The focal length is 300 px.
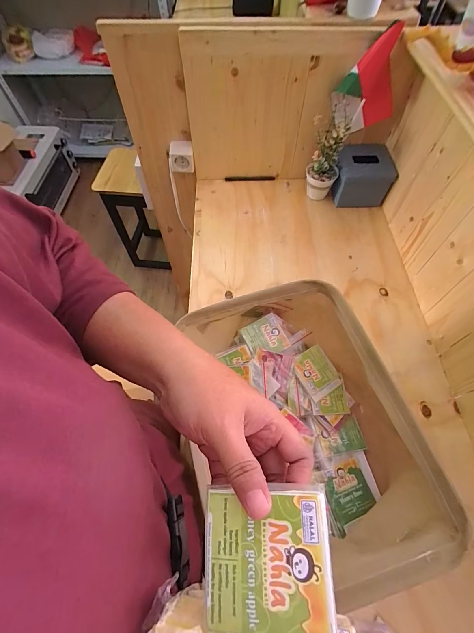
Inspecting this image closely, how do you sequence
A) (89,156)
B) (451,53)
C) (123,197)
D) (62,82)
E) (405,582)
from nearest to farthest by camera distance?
1. (405,582)
2. (451,53)
3. (123,197)
4. (62,82)
5. (89,156)

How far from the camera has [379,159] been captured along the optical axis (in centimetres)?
71.3

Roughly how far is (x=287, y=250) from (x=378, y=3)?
47.2 centimetres

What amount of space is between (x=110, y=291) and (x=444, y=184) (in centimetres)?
60.7

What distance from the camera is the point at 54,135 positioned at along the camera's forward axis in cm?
173.3

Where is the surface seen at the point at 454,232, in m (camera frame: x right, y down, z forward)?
(0.380, -0.146, 0.519)

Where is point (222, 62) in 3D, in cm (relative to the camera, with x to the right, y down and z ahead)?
(-2.9, -50.5, 59.2)

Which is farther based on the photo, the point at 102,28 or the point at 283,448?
the point at 102,28

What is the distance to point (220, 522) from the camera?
0.174 metres

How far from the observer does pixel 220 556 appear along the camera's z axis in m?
0.168

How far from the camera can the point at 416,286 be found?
628 mm

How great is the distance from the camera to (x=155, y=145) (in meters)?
0.785

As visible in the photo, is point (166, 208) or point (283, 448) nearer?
point (283, 448)

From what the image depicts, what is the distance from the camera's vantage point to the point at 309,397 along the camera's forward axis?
1.579ft

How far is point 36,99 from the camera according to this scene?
1.953m

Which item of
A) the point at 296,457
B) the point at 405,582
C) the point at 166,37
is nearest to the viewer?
the point at 296,457

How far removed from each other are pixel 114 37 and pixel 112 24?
30 mm

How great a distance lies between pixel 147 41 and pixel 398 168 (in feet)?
1.948

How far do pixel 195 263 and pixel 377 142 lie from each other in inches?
21.03

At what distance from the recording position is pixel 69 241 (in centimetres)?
28.6

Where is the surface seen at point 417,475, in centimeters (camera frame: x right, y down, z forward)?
(23.4, 20.6, 38.5)

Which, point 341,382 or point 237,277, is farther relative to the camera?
point 237,277

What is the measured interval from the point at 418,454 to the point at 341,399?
16.5 centimetres
